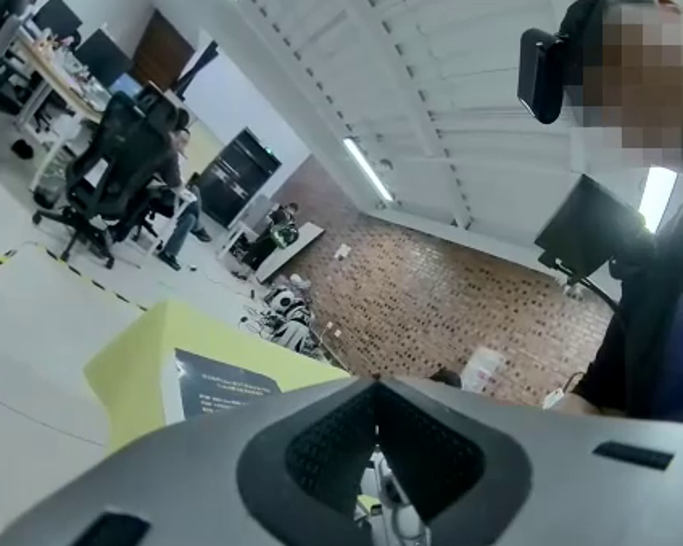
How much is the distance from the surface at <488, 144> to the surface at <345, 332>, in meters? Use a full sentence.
The distance of the surface at <488, 144> from the surface at <345, 332> is about 3.003m.
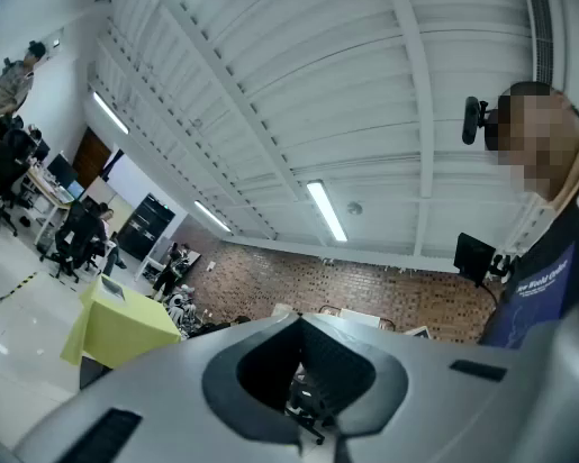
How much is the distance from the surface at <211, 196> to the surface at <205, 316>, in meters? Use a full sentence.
The distance of the surface at <211, 196> from the surface at <205, 316> is about 3.007m.
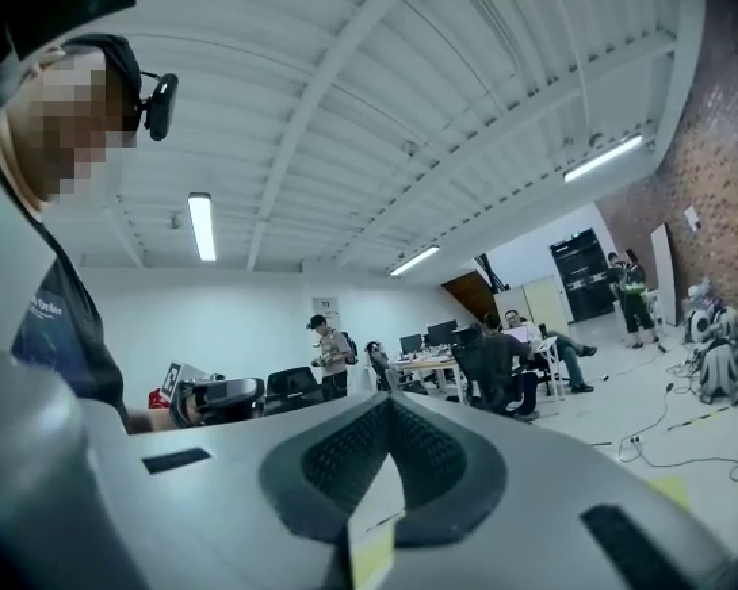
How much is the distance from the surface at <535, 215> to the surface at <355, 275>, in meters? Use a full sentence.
The distance of the surface at <535, 215> from the surface at <355, 275> is about 3.545m.
